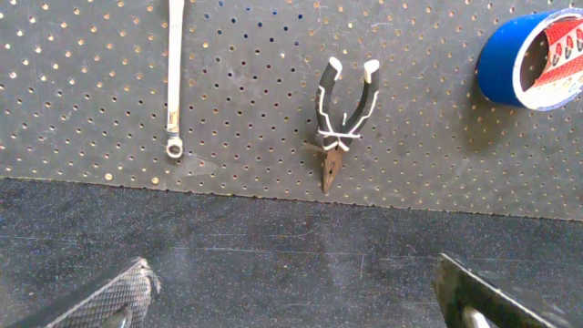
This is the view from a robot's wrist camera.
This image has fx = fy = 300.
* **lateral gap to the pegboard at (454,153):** 203 mm to the right.
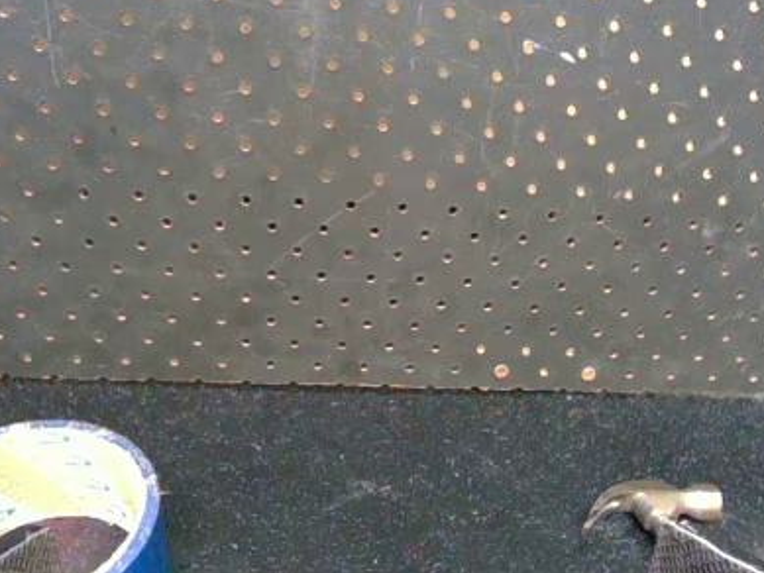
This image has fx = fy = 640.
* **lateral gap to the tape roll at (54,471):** 126 mm to the left.
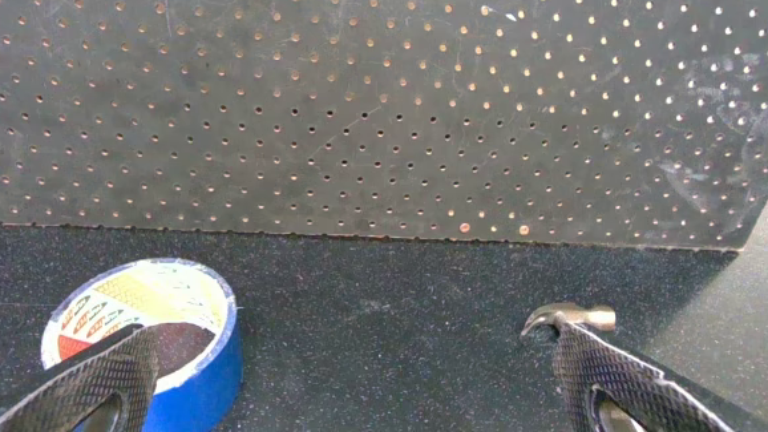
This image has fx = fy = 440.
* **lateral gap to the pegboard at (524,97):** 103 mm to the right.
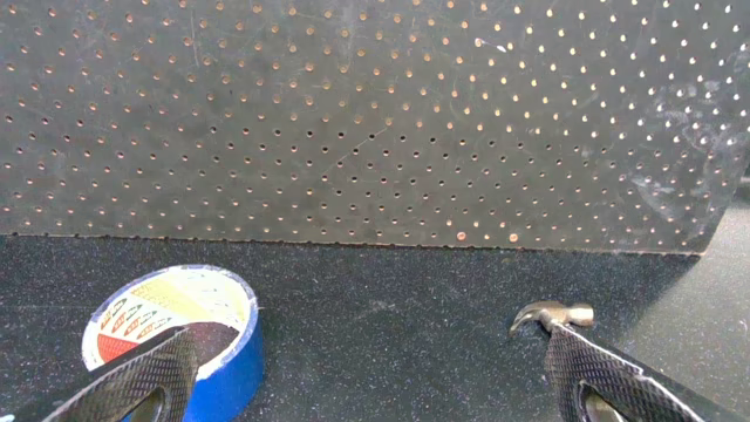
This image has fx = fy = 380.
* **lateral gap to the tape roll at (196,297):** 124 mm to the left.
